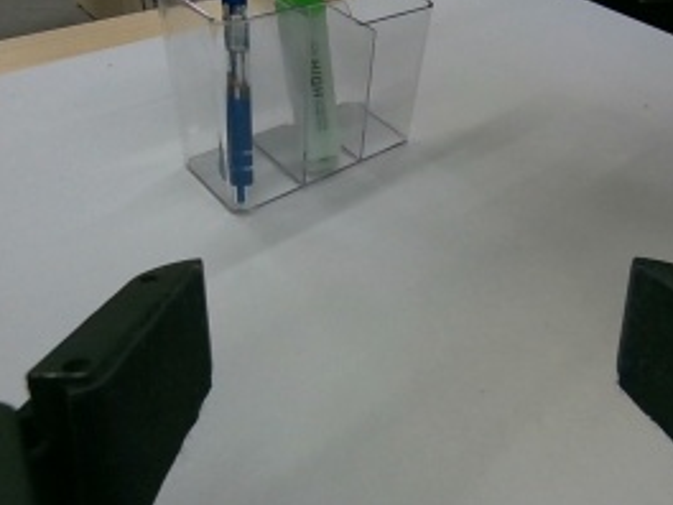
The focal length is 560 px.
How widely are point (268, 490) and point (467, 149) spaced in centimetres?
24.0

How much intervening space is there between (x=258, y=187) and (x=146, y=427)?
8.61 inches

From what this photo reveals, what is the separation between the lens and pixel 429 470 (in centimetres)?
19.8

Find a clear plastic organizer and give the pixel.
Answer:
[396,57]

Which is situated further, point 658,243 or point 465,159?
point 465,159

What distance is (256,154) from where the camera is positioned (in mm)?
271

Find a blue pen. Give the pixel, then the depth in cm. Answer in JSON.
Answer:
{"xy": [238, 103], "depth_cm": 24.4}

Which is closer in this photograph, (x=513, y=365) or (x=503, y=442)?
(x=503, y=442)

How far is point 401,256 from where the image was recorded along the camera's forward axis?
0.276 metres

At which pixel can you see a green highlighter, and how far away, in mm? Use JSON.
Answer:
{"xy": [307, 65], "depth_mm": 255}

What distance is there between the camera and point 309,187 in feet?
1.018

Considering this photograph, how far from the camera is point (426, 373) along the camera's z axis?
0.227 metres

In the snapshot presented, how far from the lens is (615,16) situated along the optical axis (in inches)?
20.96

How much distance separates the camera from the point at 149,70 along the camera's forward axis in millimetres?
393

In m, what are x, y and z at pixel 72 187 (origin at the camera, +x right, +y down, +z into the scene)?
(-0.138, -0.034, 0.298)

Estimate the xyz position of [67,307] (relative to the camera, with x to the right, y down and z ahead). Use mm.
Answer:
(-114, 23, 242)

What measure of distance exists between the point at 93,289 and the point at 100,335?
0.632 ft

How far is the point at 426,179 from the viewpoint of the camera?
0.322 meters

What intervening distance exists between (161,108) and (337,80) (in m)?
0.140

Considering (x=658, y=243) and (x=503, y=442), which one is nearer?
(x=503, y=442)
